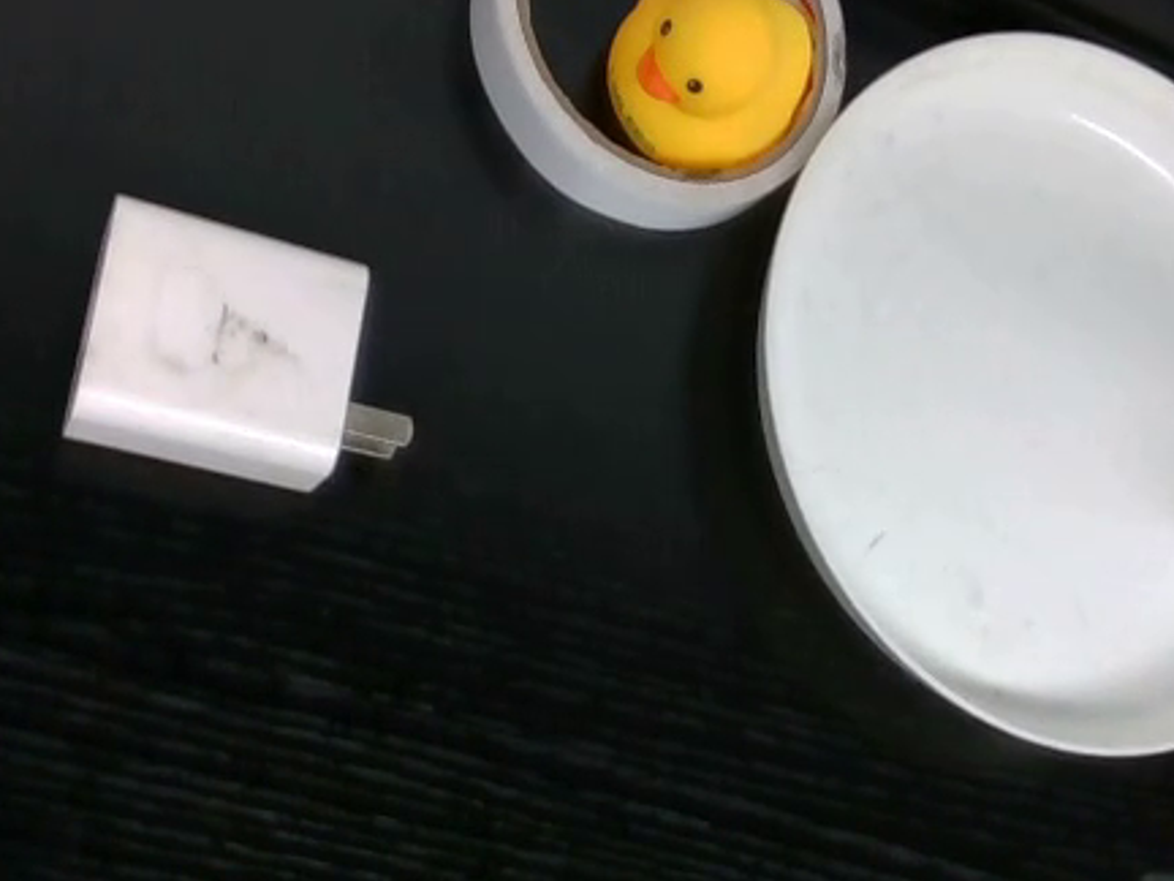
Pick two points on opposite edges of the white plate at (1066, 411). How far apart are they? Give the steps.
Physical span ~ 19.6 cm
Opposite edges: (1063, 42), (1063, 749)
Span in the image = 749 - 42 = 707 px
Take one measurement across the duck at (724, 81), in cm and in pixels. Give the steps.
Physical span ~ 4.9 cm
Opposite edges: (613, 48), (801, 104)
Span in the image = sqrt((801 - 613)**2 + (104 - 48)**2) = 196 px
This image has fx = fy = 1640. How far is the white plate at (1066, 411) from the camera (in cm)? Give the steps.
Depth = focal length * physical span / span in the image = 1640 * 19.6 / 707 = 45.5 cm
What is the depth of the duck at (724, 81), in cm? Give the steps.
Depth = focal length * physical span / span in the image = 1640 * 4.9 / 196 = 41.0 cm
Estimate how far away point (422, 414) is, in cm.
38.4
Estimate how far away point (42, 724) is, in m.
0.339
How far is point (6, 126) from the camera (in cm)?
35.9
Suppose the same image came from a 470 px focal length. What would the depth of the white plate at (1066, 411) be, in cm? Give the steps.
Depth = focal length * physical span / span in the image = 470 * 19.6 / 707 = 13.0 cm
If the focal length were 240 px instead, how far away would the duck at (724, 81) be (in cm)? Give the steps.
Depth = focal length * physical span / span in the image = 240 * 4.9 / 196 = 6.0 cm
